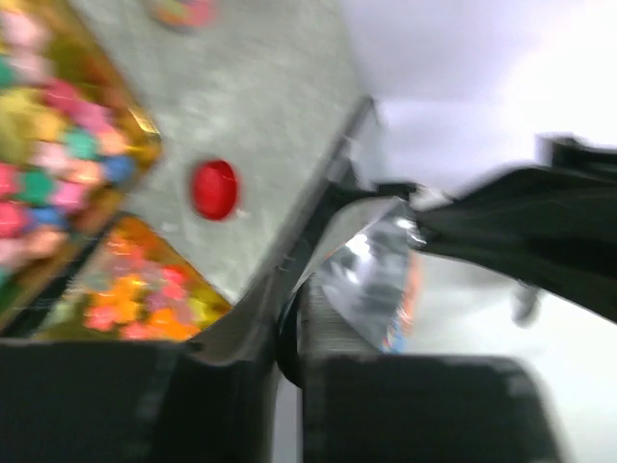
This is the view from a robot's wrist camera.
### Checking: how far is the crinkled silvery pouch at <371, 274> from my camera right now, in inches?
I'd say 7 inches.

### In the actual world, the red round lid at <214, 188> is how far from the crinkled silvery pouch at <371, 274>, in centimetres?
27 centimetres or so.

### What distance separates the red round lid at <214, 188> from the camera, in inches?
Close to 16 inches.

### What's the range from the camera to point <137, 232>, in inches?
Point <137, 232> sits about 11 inches away.

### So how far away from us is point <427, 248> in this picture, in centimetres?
Its depth is about 21 centimetres.

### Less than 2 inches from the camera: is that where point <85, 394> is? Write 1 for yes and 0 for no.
1

